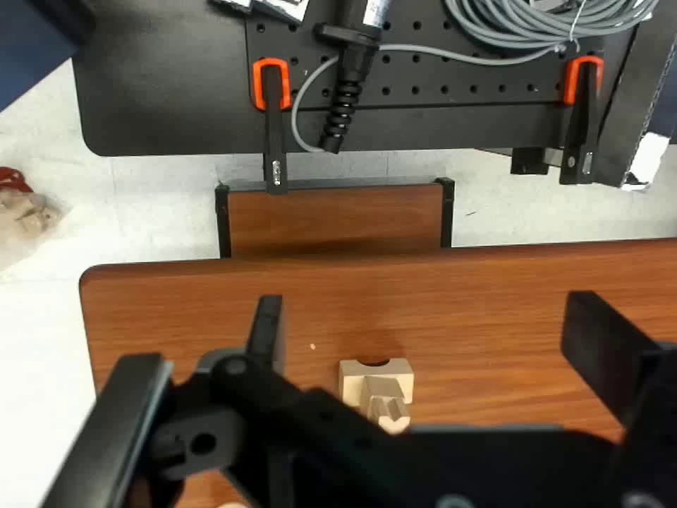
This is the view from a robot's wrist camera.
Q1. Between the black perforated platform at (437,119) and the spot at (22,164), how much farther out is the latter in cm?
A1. approx. 64.2 cm

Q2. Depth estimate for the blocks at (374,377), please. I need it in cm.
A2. approx. 44.3 cm

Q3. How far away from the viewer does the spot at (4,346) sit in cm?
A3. approx. 120.7 cm

